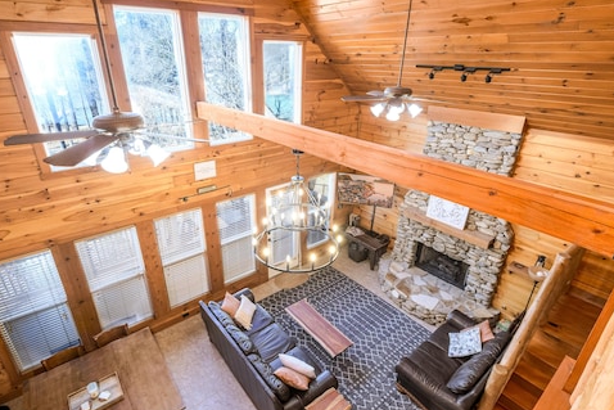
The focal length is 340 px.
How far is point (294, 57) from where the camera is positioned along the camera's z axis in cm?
590

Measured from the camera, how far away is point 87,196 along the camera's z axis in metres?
4.31

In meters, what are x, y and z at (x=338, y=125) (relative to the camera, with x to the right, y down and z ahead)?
(0.62, -1.65, 7.01)

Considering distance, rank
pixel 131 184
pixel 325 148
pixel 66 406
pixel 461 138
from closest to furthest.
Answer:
1. pixel 325 148
2. pixel 66 406
3. pixel 131 184
4. pixel 461 138

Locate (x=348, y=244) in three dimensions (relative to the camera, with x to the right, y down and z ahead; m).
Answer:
(0.95, 0.94, 8.02)

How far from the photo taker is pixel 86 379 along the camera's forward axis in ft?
12.6

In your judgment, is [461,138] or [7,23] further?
[461,138]

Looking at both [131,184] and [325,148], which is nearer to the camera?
[325,148]

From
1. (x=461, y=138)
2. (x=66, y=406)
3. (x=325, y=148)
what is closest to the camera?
(x=325, y=148)

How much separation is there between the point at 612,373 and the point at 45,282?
18.4 feet

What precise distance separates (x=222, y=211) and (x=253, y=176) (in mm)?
825

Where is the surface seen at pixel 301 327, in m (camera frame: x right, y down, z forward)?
(-0.13, 2.17, 5.97)

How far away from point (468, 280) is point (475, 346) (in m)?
1.68

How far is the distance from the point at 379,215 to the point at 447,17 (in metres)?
4.74

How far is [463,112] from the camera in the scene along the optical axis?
5725mm

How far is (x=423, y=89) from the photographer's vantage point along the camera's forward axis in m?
5.70

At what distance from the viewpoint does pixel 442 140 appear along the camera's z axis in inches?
242

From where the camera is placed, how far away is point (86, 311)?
4798 mm

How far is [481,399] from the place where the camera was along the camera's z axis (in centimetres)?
430

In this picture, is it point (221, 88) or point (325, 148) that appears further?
point (221, 88)

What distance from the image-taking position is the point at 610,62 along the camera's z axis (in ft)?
11.5

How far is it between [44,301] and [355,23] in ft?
19.4

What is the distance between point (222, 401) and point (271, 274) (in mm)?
2748
